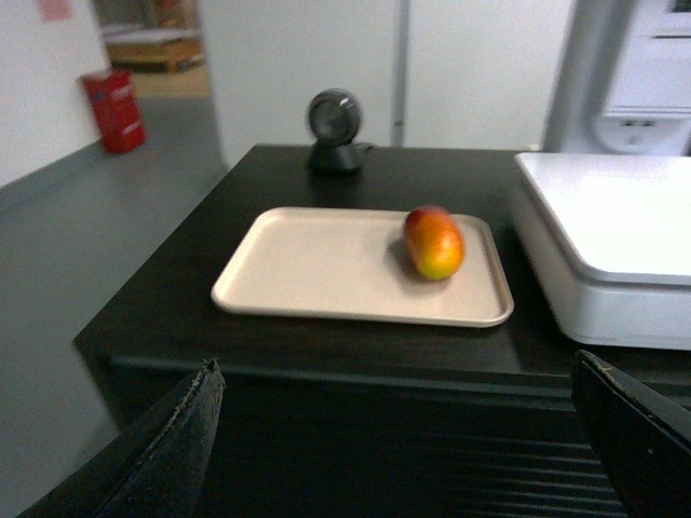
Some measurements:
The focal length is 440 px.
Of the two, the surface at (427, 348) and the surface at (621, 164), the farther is the surface at (621, 164).
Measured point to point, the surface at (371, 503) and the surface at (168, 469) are 44.1cm apart.
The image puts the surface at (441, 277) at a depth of 46.1cm.
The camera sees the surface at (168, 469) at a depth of 7.6cm.
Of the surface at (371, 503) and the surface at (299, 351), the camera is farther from the surface at (371, 503).
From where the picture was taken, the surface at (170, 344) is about 40.5cm away.
